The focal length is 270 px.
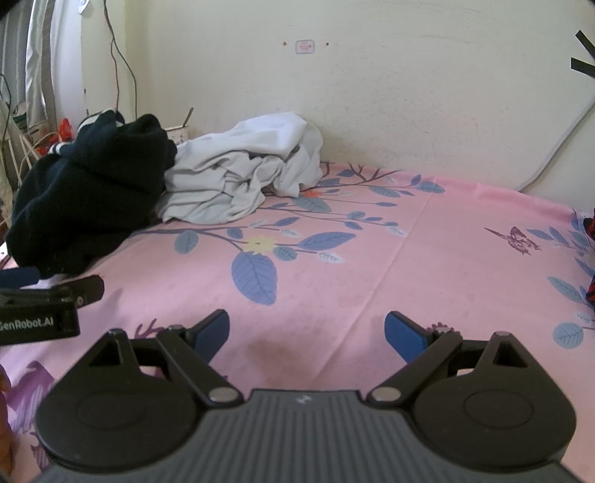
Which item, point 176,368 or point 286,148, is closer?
point 176,368

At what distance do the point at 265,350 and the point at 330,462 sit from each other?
0.400ft

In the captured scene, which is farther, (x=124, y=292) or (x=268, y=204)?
(x=268, y=204)

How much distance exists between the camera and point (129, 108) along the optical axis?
0.617 metres

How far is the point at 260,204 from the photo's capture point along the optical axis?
0.329 meters

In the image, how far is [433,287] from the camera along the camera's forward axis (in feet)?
0.634

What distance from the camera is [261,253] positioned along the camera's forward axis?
23.8cm

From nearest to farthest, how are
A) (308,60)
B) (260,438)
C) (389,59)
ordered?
1. (260,438)
2. (389,59)
3. (308,60)

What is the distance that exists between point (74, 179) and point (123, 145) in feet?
0.221

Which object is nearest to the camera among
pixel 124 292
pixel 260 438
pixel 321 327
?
pixel 260 438

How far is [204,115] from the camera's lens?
0.526 metres

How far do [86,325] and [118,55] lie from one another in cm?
78.8

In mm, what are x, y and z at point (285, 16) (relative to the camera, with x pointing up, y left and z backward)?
(383, 36, -341)

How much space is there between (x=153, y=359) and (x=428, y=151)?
1.363 feet

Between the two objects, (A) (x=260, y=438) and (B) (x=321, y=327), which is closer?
(A) (x=260, y=438)

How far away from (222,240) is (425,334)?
0.212 metres

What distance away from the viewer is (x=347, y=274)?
21.0 cm

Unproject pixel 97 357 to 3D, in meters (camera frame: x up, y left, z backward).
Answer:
(-0.035, 0.064, -0.061)

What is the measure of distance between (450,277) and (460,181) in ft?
0.769

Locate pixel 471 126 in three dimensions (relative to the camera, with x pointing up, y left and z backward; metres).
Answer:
(0.168, -0.236, -0.315)

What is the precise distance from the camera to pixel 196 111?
0.529 meters

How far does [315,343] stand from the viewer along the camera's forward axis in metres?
0.156

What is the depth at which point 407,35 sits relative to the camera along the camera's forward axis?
0.286 meters
